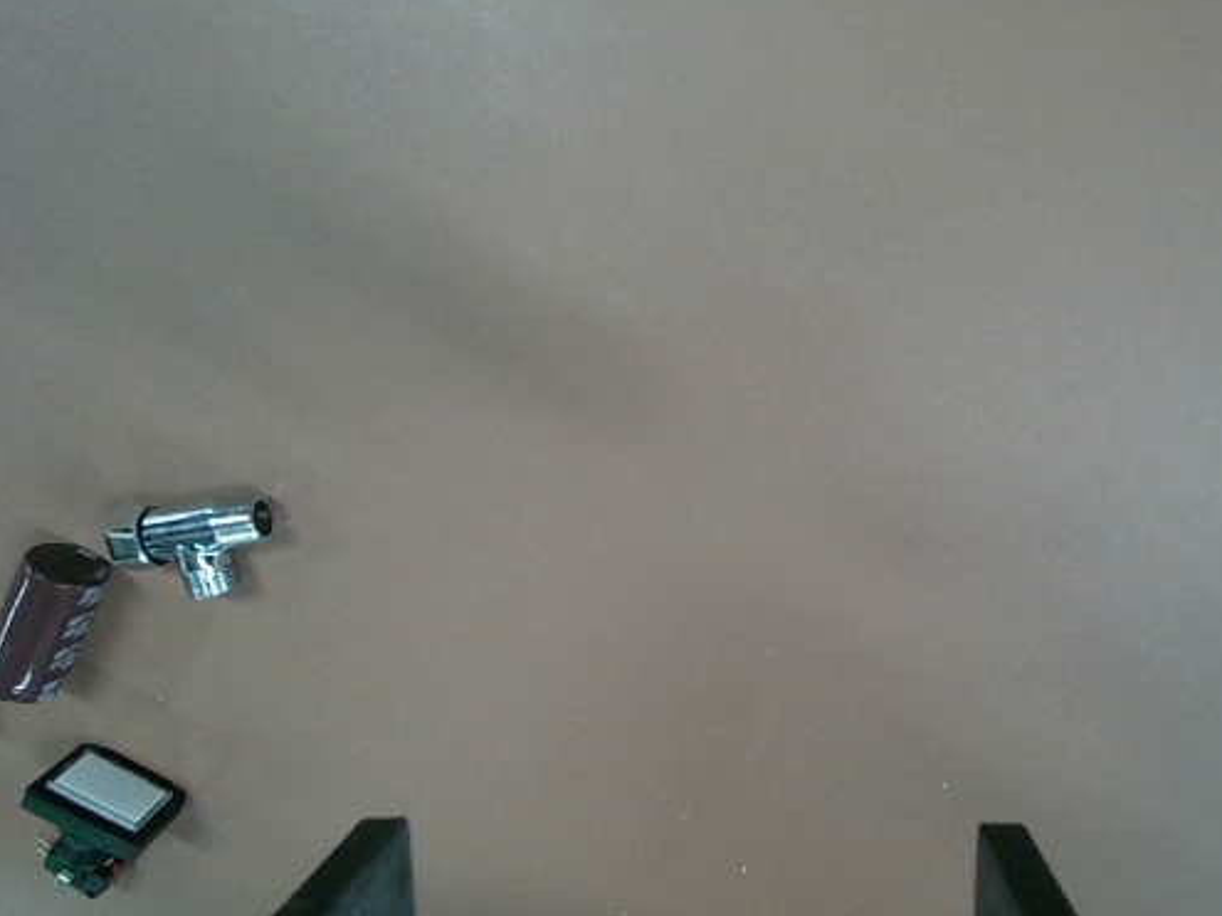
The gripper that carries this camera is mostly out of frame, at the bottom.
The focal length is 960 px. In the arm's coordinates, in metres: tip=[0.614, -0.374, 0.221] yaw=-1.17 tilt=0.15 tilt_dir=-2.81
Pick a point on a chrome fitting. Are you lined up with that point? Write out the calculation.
Chrome fitting: at (196, 534)
Where the gripper would land: (732, 538)
Error right in the picture ≈ -0.209 m
Error up in the picture ≈ 0.010 m
Picture right, in the arm's axes = (cos(yaw), sin(yaw)) = (cos(-1.17), sin(-1.17)) = (0.390, -0.921)
Picture up, in the arm's axes = (-sin(yaw), cos(yaw)) = (0.921, 0.390)
Move = error right · picture right + error up · picture up = -0.209 · (0.390, -0.921) + 0.010 · (0.921, 0.390) = (-0.072, 0.196) m
Goal = tip + move = (0.614, -0.374) + (-0.072, 0.196) = (0.542, -0.178) m
Distance to move = √((-0.072)² + 0.196²) = 0.209 m
Lined up (within 0.02 m)? 0.209 ≥ 0.02, so no
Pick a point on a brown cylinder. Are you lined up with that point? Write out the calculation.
Brown cylinder: at (50, 623)
Where the gripper would land: (732, 538)
Error right in the picture ≈ -0.271 m
Error up in the picture ≈ -0.024 m
Picture right, in the arm's axes = (cos(yaw), sin(yaw)) = (cos(-1.17), sin(-1.17)) = (0.390, -0.921)
Picture up, in the arm's axes = (-sin(yaw), cos(yaw)) = (0.921, 0.390)
Move = error right · picture right + error up · picture up = -0.271 · (0.390, -0.921) + (-0.024) · (0.921, 0.390) = (-0.128, 0.240) m
Goal = tip + move = (0.614, -0.374) + (-0.128, 0.240) = (0.486, -0.134) m
Distance to move = √((-0.128)² + 0.240²) = 0.272 m
Lined up (within 0.02 m)? 0.272 ≥ 0.02, so no
